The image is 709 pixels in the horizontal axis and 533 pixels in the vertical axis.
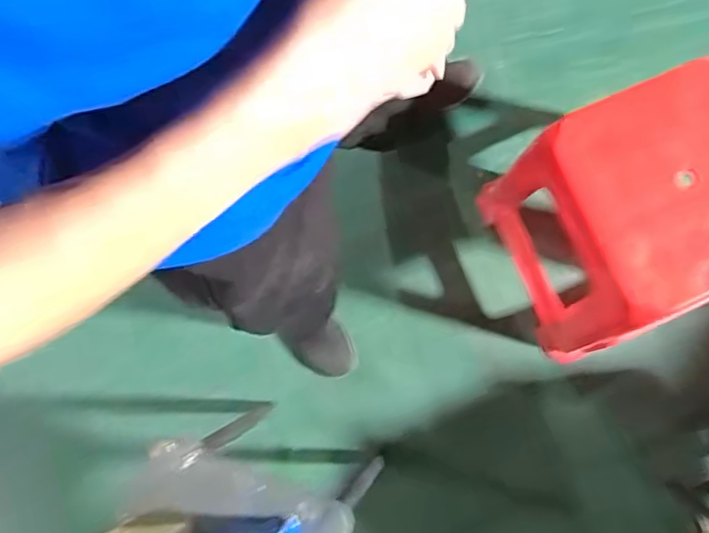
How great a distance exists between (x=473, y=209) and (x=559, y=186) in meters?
0.413

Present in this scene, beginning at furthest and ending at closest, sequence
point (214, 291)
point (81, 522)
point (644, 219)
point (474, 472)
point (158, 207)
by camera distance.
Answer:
point (81, 522) > point (474, 472) > point (644, 219) > point (214, 291) > point (158, 207)

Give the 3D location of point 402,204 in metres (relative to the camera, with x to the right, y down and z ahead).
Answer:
(0.104, -0.132, 1.211)

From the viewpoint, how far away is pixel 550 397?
3.890 feet

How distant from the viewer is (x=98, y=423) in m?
1.380

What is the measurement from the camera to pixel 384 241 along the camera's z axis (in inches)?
47.19

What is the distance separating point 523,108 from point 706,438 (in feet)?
2.534

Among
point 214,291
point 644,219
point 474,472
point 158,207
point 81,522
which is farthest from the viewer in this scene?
point 81,522

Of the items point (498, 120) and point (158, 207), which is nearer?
point (158, 207)

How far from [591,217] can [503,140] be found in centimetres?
49.8

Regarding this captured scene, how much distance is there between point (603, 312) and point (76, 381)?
44.60 inches

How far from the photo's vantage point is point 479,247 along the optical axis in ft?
3.813

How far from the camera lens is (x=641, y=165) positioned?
28.81 inches

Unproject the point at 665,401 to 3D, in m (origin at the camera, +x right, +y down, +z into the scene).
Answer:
(0.637, 0.278, 1.141)

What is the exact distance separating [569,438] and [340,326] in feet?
1.674

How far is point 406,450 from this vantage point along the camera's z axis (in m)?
1.185

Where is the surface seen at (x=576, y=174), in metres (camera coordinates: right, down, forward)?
(0.297, -0.122, 0.734)

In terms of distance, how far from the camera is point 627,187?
0.726 meters

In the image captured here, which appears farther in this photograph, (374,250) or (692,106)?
(374,250)

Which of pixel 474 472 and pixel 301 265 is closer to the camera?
pixel 301 265

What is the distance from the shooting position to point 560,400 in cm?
118.1

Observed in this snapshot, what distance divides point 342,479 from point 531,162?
0.702 m

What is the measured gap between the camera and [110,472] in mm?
1355
